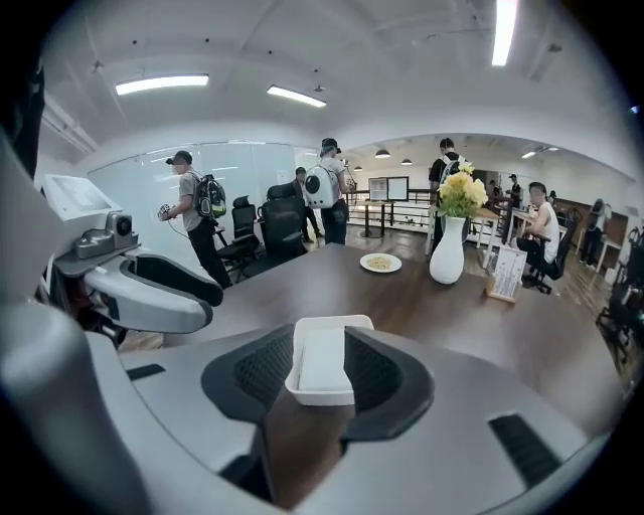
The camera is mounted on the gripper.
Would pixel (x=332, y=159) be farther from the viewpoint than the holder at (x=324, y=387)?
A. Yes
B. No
A.
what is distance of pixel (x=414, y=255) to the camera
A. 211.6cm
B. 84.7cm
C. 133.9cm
A.
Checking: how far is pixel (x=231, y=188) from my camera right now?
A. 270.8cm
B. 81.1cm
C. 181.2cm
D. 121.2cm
A.
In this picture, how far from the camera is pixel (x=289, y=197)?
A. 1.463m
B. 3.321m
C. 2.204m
A.
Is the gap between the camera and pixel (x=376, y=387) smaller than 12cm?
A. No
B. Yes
B.
